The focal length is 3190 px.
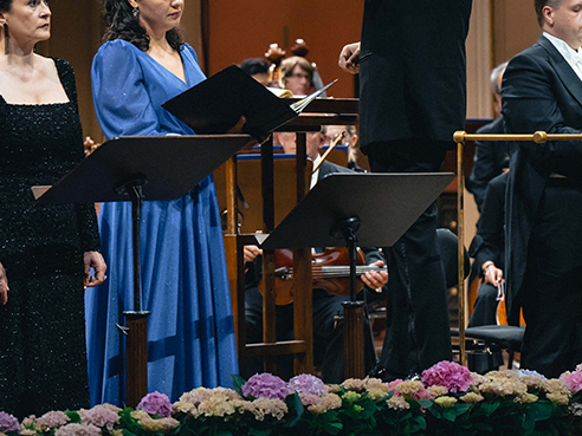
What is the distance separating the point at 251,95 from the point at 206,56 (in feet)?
55.7

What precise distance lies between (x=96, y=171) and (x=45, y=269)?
85cm

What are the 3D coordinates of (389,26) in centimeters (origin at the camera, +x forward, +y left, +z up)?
(875, -27, 53)

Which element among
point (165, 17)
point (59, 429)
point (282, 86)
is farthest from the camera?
point (282, 86)

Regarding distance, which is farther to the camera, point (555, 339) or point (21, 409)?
point (555, 339)

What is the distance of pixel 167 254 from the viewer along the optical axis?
8358mm

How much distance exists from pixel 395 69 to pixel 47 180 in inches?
50.8

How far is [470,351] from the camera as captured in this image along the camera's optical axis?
11364 millimetres

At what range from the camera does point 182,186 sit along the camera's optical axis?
7.47m

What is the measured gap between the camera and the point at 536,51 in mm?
9635

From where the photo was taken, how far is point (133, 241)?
756 cm

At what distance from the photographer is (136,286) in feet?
23.8

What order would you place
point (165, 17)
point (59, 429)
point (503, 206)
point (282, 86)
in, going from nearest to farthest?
point (59, 429) → point (165, 17) → point (503, 206) → point (282, 86)

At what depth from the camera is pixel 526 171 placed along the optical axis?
952 centimetres

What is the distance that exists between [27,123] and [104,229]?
82 centimetres

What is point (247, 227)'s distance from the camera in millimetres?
12559

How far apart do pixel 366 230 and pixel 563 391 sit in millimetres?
663

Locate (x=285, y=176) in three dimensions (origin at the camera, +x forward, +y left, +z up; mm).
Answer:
(11821, 20, 154)

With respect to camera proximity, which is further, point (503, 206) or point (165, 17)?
point (503, 206)

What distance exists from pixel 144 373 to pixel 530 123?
243 cm

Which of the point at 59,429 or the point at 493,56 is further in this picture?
the point at 493,56

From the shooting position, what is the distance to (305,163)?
353 inches

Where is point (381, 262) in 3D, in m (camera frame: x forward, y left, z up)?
(12.76, -0.36, -0.18)
